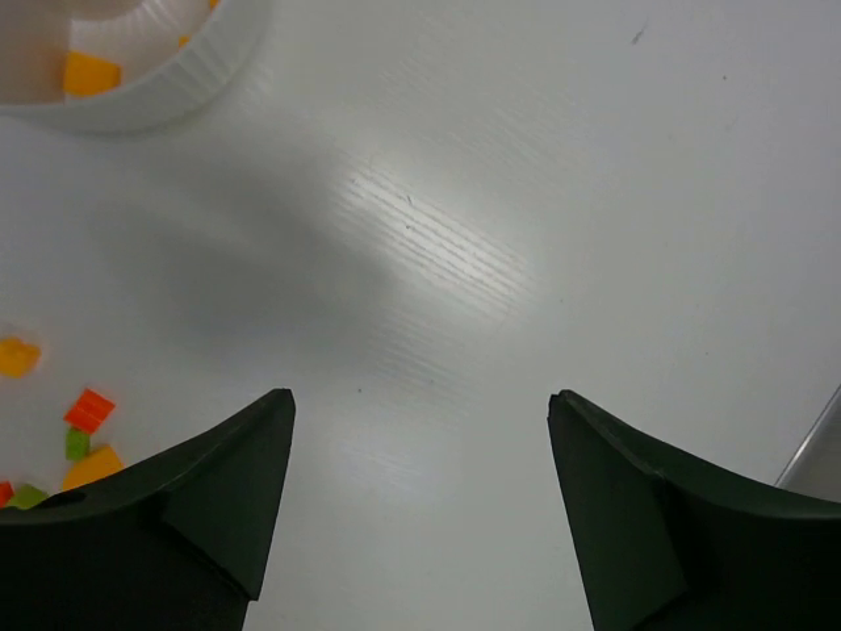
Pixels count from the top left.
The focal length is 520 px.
Query: Tell me: which way should the gripper move sideways to line up with the tiny orange plastic brick near (x=103, y=463), left or right?
Result: Left
Query: From the camera's view, is the green brick near (x=76, y=443) positioned to the right of the gripper?
Result: No
